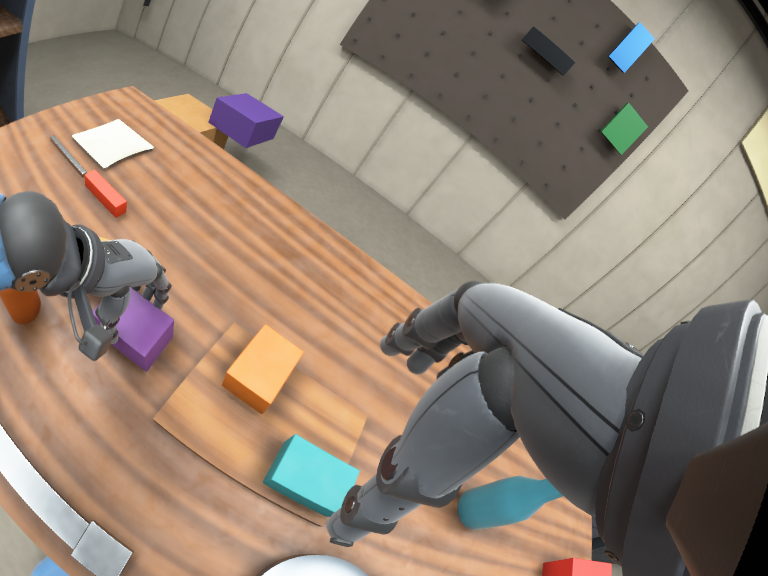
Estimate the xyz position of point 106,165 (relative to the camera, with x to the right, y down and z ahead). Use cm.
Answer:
(-58.6, -25.9, 47.0)

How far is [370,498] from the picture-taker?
0.333 ft

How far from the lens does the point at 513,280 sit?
2962mm

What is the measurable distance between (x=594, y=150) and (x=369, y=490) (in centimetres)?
281.0

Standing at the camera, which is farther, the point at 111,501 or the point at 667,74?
the point at 667,74

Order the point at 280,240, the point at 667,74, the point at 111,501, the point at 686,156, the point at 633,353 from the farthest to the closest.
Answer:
the point at 686,156, the point at 667,74, the point at 280,240, the point at 111,501, the point at 633,353

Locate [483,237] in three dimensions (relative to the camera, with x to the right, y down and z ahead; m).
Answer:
(0.903, -0.458, 2.817)

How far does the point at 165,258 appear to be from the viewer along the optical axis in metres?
0.467

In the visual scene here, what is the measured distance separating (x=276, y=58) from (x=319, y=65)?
18.23 inches

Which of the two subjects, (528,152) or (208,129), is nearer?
(208,129)

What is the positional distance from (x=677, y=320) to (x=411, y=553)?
3.902 meters

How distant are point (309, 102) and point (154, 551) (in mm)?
3066

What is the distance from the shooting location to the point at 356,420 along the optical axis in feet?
1.581

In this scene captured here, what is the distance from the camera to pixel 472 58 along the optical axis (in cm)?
194.4

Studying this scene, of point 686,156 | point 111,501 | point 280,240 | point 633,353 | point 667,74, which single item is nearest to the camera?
point 633,353

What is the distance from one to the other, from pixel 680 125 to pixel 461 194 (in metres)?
2.150

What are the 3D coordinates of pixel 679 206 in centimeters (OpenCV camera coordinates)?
(268.2, -74.0, 199.9)

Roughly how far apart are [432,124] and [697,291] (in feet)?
10.704

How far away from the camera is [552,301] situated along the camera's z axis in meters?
2.953

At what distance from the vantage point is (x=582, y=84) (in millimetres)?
1782

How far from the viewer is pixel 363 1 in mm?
1896

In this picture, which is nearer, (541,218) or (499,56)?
(499,56)

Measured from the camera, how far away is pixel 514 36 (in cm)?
174.6
